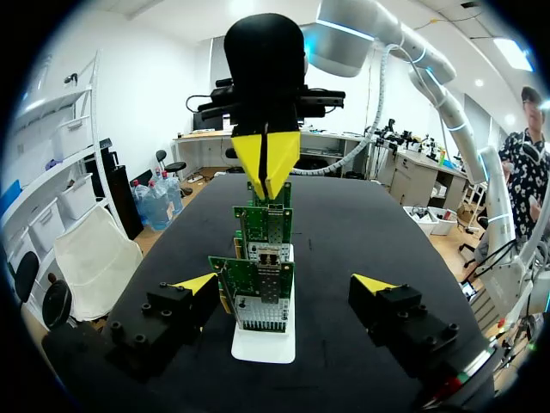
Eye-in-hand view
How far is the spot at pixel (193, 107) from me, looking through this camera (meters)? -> about 2.581 meters
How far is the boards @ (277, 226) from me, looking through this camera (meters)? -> about 0.195 meters
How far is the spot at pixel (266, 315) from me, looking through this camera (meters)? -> about 0.157 meters
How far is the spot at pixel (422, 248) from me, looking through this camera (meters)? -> about 0.343 meters
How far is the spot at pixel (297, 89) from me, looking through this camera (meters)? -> about 0.143 meters
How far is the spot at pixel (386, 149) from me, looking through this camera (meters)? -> about 2.011 meters
